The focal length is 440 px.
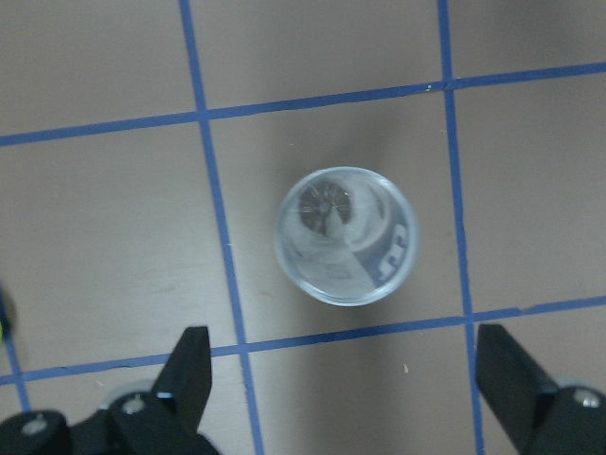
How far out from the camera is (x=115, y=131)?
16.81 inches

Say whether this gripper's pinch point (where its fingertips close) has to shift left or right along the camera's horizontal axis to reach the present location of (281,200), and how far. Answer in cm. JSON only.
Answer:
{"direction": "left", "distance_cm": 4.0}

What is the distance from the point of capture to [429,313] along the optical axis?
1.510 ft

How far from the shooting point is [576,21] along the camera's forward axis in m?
0.428

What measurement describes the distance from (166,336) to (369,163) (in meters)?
0.273

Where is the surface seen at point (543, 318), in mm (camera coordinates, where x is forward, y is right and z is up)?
(465, 244, -98)

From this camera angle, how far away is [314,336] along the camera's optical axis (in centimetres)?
46.0

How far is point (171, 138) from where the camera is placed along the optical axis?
16.92 inches

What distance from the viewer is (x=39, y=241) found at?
440mm

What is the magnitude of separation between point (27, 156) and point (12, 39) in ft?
0.359

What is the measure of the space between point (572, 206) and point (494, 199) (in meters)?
0.081

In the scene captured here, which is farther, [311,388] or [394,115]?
[311,388]

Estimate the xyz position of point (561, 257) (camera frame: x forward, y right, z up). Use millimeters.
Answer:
(458, 260, -32)

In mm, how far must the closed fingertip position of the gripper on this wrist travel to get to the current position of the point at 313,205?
290

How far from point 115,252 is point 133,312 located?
64 millimetres

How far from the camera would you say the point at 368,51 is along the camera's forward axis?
1.392 feet

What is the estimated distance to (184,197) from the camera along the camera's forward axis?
0.438 metres

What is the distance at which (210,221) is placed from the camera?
0.442m

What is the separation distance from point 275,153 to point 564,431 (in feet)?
1.236

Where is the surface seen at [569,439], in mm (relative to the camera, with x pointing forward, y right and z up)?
(80, 47, -39)

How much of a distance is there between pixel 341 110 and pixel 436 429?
0.352 metres

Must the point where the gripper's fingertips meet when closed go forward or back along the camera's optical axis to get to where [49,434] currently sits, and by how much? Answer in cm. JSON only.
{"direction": "back", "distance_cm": 7.0}

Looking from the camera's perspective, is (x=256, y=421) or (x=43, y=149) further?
(x=256, y=421)

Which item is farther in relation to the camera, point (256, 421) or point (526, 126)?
point (256, 421)

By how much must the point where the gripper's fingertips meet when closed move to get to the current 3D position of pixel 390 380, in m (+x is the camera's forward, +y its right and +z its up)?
(0.309, 0.073, -0.125)
